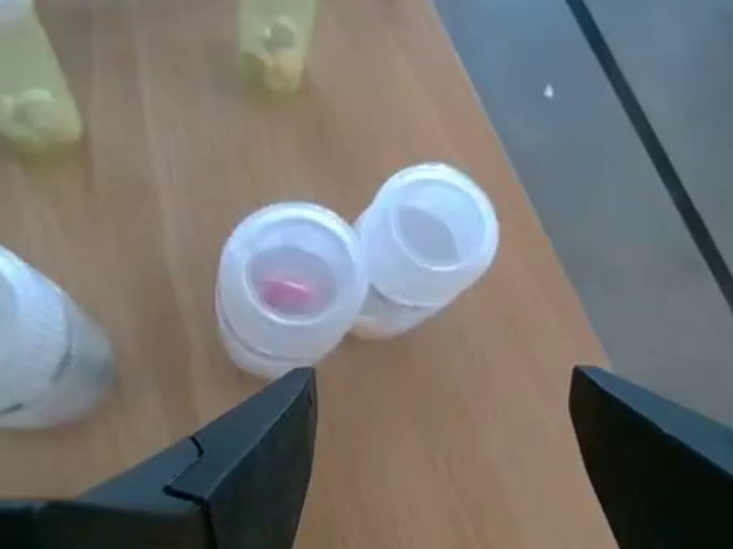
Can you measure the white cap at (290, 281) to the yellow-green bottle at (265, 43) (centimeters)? 9.5 centimeters
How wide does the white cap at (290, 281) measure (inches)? 1.2 inches
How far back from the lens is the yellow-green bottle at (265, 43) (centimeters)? 16.7 centimeters
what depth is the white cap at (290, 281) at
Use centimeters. 11.4 centimeters
